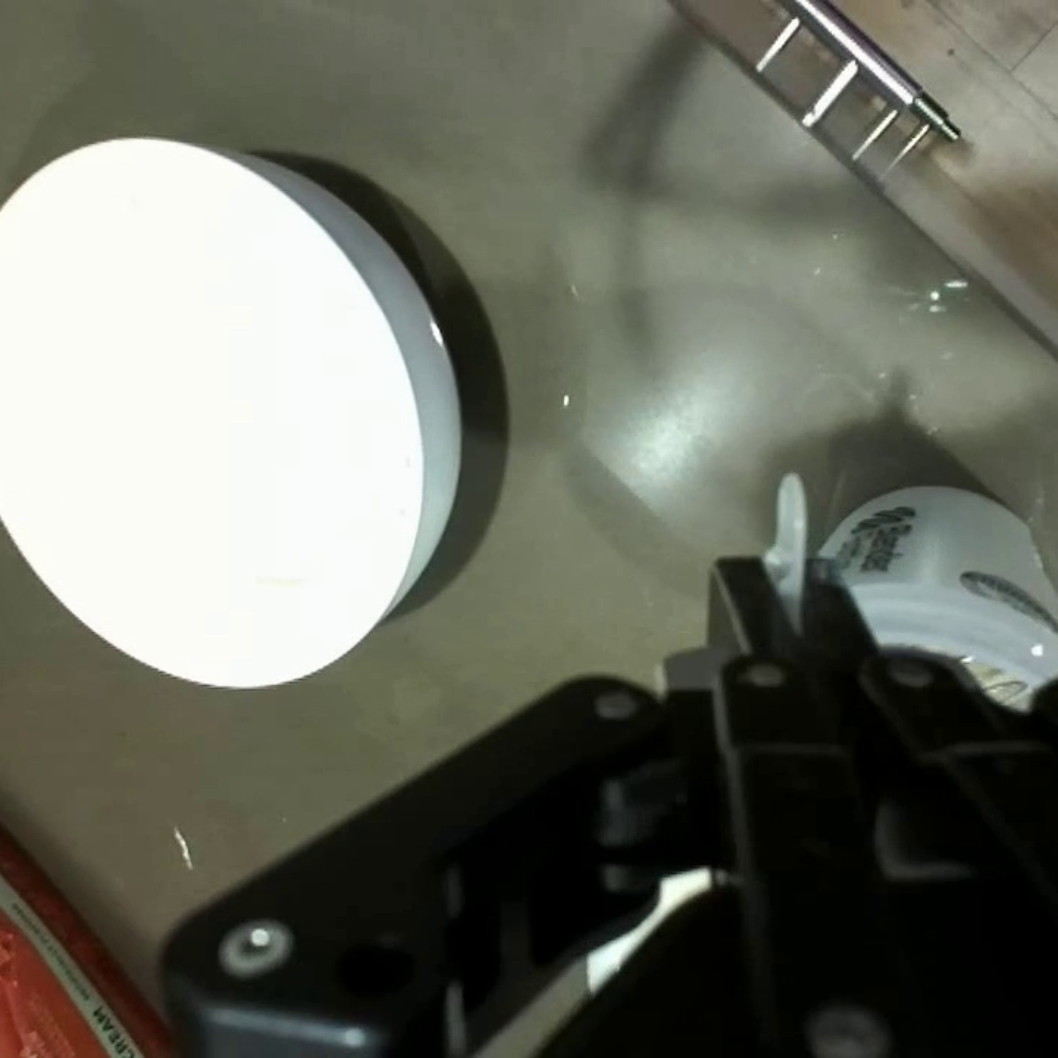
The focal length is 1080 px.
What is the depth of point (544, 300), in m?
0.34
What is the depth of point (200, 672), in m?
0.35
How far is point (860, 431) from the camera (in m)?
0.32
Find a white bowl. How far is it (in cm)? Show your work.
Pixel: (212, 391)
Opposite edges: (6, 204), (401, 599)
Apparent span = sqrt((401 - 6)^2 + (599 - 204)^2) = 559 px
Actual span ≈ 16.4 cm
Depth = focal length * actual span / apparent span = 1080 * 16.4 / 559 = 31.7 cm
